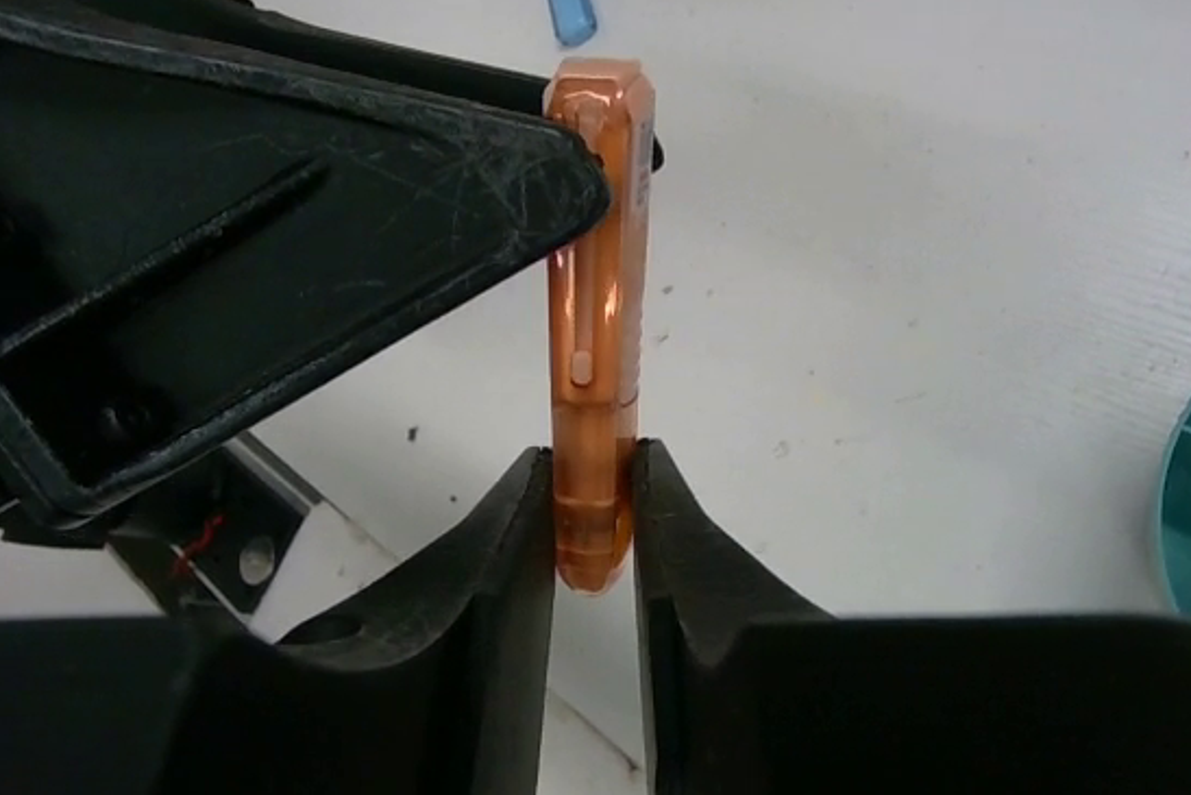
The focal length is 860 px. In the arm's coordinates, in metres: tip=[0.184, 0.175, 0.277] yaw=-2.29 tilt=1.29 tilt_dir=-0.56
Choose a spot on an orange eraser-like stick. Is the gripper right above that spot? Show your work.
Orange eraser-like stick: pixel (595, 96)
Going straight down, the gripper lands at: (905, 594)
Error right in the image ≈ 0.028 m, after correcting for the viewing angle (in raw pixels, the point is left of the landing spot)
Error up in the image ≈ 0.031 m
Image right, in the arm's axes = (cos(yaw), sin(yaw)) = (cos(-2.29), sin(-2.29)) = (-0.659, -0.752)
Image up, in the arm's axes = (-sin(yaw), cos(yaw)) = (0.752, -0.659)
Move = error right × image right + error up × image up = 0.028 × (-0.659, -0.752) + 0.031 × (0.752, -0.659) = (0.005, -0.041) m
New position = tip + move = (0.184, 0.175) + (0.005, -0.041) = (0.189, 0.134) m
Distance to move = √(0.005² + (-0.041)²) = 0.041 m
Lined up (within 0.02 m)? 0.041 ≥ 0.02, so no
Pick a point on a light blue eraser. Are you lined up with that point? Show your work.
Light blue eraser: pixel (571, 9)
Going straight down, the gripper lands at: (905, 594)
Error right in the image ≈ -0.153 m
Error up in the image ≈ 0.357 m
Image right, in the arm's axes = (cos(yaw), sin(yaw)) = (cos(-2.29), sin(-2.29)) = (-0.659, -0.752)
Image up, in the arm's axes = (-sin(yaw), cos(yaw)) = (0.752, -0.659)
Move = error right × image right + error up × image up = -0.153 × (-0.659, -0.752) + 0.357 × (0.752, -0.659) = (0.369, -0.120) m
New position = tip + move = (0.184, 0.175) + (0.369, -0.120) = (0.553, 0.055) m
Distance to move = √(0.369² + (-0.120)²) = 0.388 m
Lined up (within 0.02 m)? 0.388 ≥ 0.02, so no
